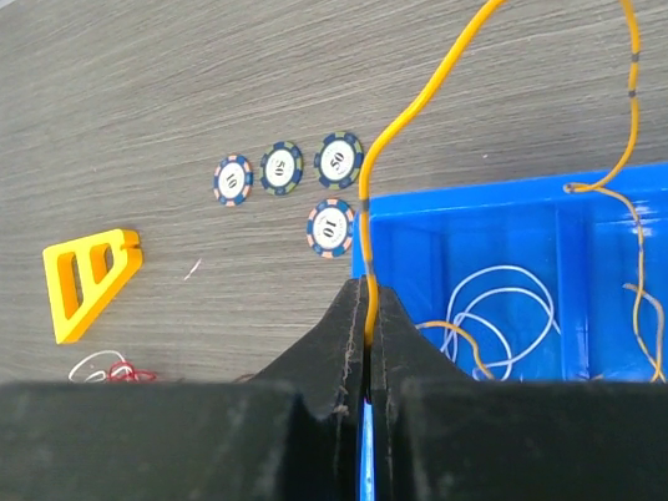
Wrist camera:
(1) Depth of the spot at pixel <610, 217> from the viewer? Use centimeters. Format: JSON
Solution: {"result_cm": 26.1}
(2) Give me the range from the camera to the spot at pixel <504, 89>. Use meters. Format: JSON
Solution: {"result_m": 0.306}
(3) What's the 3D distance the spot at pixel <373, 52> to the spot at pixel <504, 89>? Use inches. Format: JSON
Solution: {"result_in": 3.9}
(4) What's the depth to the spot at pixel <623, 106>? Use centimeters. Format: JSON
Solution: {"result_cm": 26.8}
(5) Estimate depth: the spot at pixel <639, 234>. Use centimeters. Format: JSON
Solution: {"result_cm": 25.7}
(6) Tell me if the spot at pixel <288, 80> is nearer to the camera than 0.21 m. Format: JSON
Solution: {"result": false}
